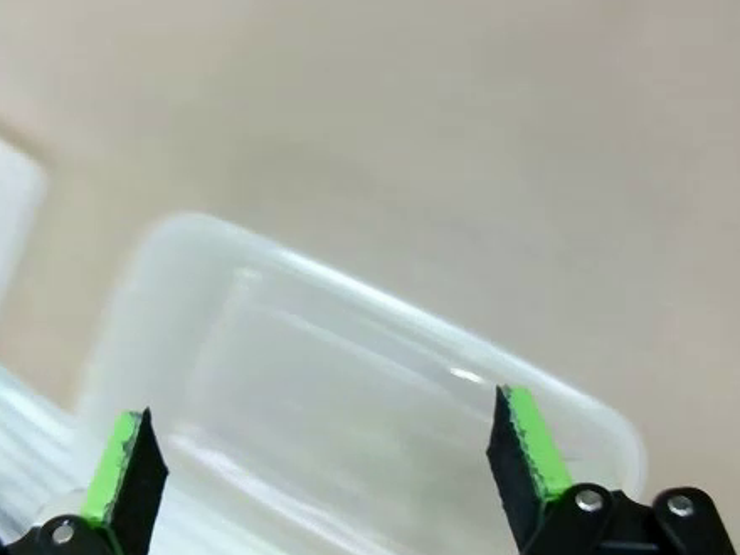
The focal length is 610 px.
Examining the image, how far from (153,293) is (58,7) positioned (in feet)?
1.028

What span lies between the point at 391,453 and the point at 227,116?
0.944ft

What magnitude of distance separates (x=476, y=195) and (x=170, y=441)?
302 millimetres

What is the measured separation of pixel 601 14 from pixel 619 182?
5.35 inches

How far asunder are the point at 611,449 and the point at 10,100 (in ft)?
1.998

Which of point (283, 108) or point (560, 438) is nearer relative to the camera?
point (560, 438)

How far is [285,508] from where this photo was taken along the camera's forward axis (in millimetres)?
437

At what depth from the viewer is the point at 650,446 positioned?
0.395 meters

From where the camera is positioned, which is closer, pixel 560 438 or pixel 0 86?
pixel 560 438

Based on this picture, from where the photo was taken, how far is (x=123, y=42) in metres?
0.489

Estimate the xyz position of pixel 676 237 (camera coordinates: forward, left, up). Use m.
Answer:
(0.404, -0.222, 0.028)

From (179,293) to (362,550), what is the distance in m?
0.244

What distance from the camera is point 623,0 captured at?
1.388 ft

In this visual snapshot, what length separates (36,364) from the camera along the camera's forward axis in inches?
19.09

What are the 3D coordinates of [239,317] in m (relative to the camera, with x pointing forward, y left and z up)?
(0.454, 0.098, -0.030)

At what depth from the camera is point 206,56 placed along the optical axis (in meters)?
0.474

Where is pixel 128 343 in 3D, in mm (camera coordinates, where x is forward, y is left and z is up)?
(469, 196, -55)

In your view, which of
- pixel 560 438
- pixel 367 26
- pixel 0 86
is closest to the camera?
pixel 560 438

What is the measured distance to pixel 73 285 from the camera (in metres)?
0.482

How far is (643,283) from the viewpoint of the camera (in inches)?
15.97

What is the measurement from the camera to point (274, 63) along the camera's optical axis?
1.521ft

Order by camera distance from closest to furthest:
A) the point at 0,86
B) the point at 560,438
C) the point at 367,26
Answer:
the point at 560,438 < the point at 367,26 < the point at 0,86
